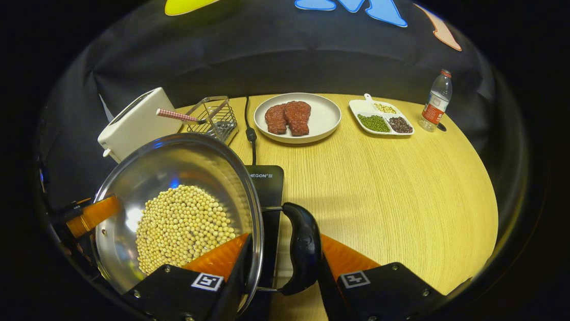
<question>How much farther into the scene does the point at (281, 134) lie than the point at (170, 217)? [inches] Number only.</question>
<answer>7.1</answer>
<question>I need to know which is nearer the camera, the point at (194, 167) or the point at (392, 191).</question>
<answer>point at (194, 167)</answer>
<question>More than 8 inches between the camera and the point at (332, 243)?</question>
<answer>no</answer>
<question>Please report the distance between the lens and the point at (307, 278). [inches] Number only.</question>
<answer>3.3</answer>
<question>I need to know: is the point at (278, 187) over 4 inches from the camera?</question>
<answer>yes</answer>
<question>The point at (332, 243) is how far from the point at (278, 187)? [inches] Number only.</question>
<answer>4.6</answer>
